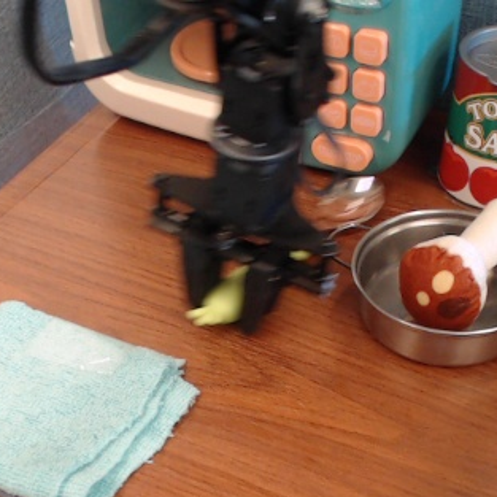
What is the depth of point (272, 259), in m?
0.475
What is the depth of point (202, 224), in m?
0.486
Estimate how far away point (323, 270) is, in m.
0.475
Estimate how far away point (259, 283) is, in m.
0.481
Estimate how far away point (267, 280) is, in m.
0.478
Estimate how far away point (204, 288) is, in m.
0.514
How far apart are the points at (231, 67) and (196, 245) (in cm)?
9.8
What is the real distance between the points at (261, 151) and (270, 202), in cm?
3.6
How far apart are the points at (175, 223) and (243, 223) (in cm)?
4.5
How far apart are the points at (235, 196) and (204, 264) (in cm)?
5.3
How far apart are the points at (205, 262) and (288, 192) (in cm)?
5.6
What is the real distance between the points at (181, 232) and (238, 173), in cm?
5.1
